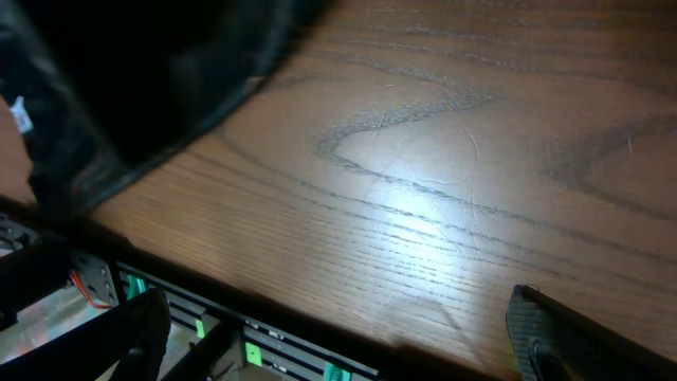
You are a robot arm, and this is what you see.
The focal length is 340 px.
The distance from the camera to the spot at column 245, row 115 exceeds that to the spot at column 535, row 91 by 8.1 centimeters.
The estimated depth of the spot at column 258, row 151 from the camera is 25.8 centimeters.
In camera coordinates, the spot at column 229, row 236 has a depth of 30.6 centimeters.
The spot at column 561, row 331 has a depth from the camera of 7.2 centimeters.
Relative to the camera, the spot at column 548, row 82 sits at a depth of 16.7 centimeters.
The spot at column 275, row 340 has a depth from the camera of 29.9 centimeters.
